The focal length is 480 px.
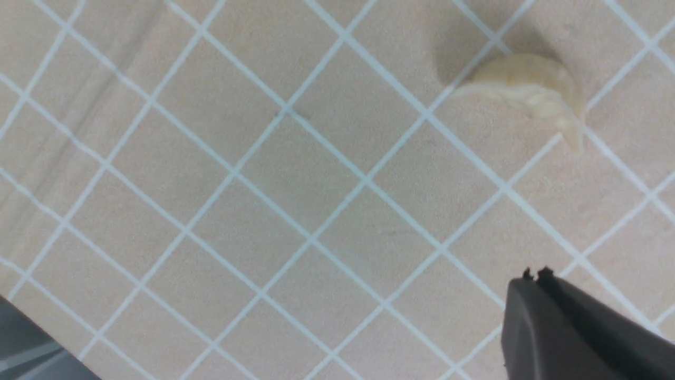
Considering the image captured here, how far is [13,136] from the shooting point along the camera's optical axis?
0.771 ft

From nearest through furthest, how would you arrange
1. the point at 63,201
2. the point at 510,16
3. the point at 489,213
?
the point at 510,16
the point at 489,213
the point at 63,201

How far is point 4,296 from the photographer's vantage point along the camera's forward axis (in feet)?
0.851

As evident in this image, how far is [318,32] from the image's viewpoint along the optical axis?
0.684 ft

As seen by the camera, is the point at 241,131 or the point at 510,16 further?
the point at 241,131

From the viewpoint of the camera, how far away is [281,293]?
243mm

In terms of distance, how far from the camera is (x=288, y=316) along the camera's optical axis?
9.67 inches

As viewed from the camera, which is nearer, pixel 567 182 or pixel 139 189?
pixel 567 182

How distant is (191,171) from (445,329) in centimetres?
14.7

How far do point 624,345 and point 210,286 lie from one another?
0.202 m

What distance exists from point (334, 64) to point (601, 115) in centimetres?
11.7

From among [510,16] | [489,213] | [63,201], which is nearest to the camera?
[510,16]

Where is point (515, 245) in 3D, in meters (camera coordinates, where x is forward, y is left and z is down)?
(0.224, -0.078, 0.022)

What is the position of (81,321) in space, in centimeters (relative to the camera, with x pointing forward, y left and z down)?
(25.9, 14.3, 6.6)

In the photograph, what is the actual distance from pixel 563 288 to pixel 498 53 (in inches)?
5.20

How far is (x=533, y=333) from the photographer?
0.289ft

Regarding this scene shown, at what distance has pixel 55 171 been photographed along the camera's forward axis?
0.237 m

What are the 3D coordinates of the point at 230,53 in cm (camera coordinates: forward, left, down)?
(21.5, 5.2, -6.5)

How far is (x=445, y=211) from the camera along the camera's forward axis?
0.732ft

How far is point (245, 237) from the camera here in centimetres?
23.7

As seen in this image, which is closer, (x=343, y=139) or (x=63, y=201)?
(x=343, y=139)

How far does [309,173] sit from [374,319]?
0.264 feet

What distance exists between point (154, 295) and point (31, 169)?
0.285ft
